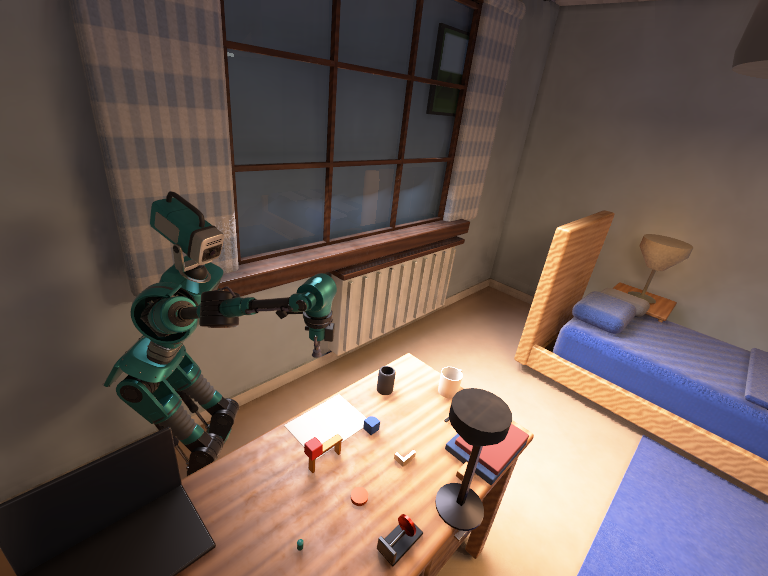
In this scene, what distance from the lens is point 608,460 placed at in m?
2.248

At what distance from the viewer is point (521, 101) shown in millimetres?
3303

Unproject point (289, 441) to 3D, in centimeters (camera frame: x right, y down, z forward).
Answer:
(-30.7, 49.9, 123.4)

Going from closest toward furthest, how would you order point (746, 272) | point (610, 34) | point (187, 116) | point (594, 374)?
1. point (187, 116)
2. point (594, 374)
3. point (746, 272)
4. point (610, 34)

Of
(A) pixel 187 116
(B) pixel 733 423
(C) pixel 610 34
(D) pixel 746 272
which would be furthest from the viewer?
(C) pixel 610 34

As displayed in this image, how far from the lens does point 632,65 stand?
2.924 metres

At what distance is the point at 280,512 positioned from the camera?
1026 millimetres

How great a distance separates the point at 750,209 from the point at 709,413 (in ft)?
5.069

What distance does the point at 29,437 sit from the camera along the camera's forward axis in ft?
5.158

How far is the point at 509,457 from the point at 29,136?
6.114ft

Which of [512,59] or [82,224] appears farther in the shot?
[512,59]

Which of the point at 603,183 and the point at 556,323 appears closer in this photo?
the point at 556,323

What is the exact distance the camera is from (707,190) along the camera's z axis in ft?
9.196

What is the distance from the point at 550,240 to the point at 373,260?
2114mm

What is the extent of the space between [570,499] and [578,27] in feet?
11.418

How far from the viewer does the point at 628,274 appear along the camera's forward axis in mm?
3302

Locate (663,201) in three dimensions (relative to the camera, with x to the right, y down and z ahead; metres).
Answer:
(2.211, -0.684, 3.002)

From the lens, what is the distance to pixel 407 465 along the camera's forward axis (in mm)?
1201

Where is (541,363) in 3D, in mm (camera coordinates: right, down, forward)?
(1151, 552, 2773)

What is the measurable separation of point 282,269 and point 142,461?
1094mm

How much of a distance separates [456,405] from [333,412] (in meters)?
0.618

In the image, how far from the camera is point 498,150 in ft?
10.977

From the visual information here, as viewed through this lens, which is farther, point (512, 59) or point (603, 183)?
point (603, 183)
